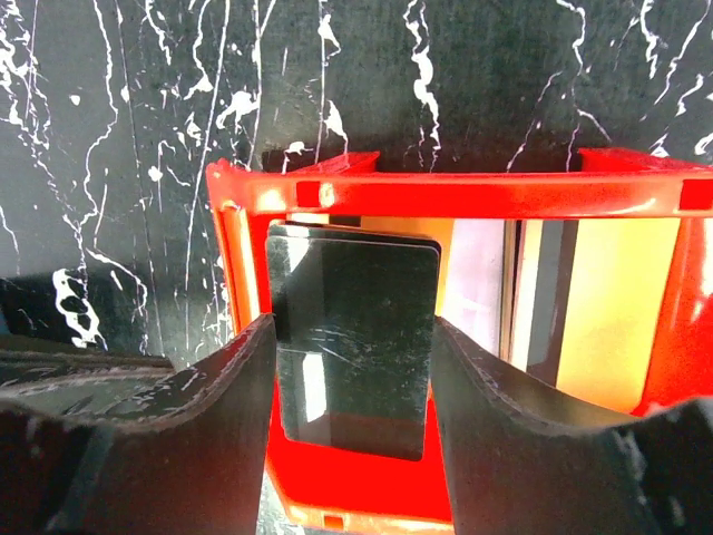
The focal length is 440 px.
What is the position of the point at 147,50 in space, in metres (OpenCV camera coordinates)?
(-0.092, -0.095, 0.186)

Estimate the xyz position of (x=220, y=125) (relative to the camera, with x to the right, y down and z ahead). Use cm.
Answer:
(-6.2, -6.4, 19.1)

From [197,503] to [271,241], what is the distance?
0.081 metres

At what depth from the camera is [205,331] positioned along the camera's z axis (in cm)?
22.9

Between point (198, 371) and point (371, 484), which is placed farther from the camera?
point (371, 484)

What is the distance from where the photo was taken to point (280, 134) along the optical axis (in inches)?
7.36

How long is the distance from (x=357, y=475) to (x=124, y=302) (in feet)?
0.514

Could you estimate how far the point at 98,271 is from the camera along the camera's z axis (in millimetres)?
230

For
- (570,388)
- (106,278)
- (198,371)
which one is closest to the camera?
(198,371)

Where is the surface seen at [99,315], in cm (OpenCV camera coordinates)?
(-14.5, 2.4, 24.0)

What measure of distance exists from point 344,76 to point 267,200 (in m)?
0.082

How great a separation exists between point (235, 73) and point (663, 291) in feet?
0.611

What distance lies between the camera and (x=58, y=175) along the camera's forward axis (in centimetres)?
21.5

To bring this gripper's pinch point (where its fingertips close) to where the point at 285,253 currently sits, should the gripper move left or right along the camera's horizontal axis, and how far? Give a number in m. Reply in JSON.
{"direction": "left", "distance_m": 0.022}

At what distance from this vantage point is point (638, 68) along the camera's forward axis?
0.505ft

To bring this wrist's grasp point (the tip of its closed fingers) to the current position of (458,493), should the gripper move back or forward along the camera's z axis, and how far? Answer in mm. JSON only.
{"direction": "back", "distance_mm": 42}

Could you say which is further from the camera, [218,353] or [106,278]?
[106,278]

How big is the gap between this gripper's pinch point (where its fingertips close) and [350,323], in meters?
0.007

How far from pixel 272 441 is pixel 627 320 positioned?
14.4 centimetres

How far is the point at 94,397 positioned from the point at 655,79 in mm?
234

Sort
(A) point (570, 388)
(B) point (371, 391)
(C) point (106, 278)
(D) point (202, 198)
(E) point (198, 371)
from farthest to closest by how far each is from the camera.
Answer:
(C) point (106, 278) > (D) point (202, 198) > (A) point (570, 388) > (B) point (371, 391) > (E) point (198, 371)

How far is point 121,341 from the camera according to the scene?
243mm

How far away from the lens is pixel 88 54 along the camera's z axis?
19.1cm

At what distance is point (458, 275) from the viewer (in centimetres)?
16.7

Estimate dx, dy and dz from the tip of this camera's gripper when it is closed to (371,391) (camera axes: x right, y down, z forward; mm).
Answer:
(5, 22, 3)

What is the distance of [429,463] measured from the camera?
165 mm

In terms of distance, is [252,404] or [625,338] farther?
[625,338]
